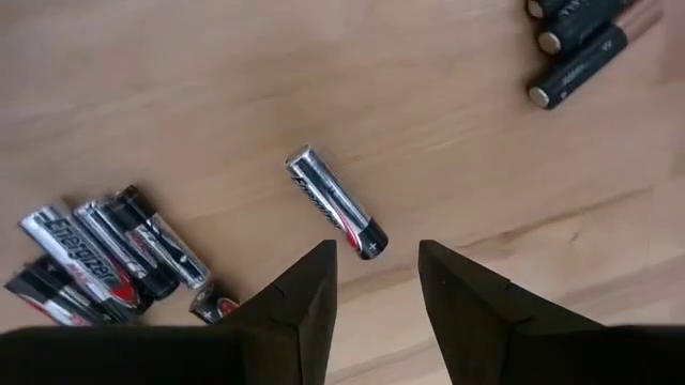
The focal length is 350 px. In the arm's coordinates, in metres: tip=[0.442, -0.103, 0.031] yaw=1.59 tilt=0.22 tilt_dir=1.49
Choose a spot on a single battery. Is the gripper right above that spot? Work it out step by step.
Single battery: pixel (334, 203)
Where the gripper would land: (361, 228)
Offset right in the image ≈ -0.010 m
Offset up in the image ≈ 0.010 m
Image right, in the arm's axes = (cos(yaw), sin(yaw)) = (cos(1.59), sin(1.59)) = (-0.019, 1.000)
Image up, in the arm's axes = (-sin(yaw), cos(yaw)) = (-1.000, -0.019)
Move = offset right × image right + offset up × image up = -0.010 × (-0.019, 1.000) + 0.010 × (-1.000, -0.019) = (-0.010, -0.010) m
New position = tip + move = (0.442, -0.103) + (-0.010, -0.010) = (0.432, -0.113) m
Distance to move = √((-0.010)² + (-0.010)²) = 0.014 m
Lined up (within 0.02 m)? 0.014 < 0.02, so yes
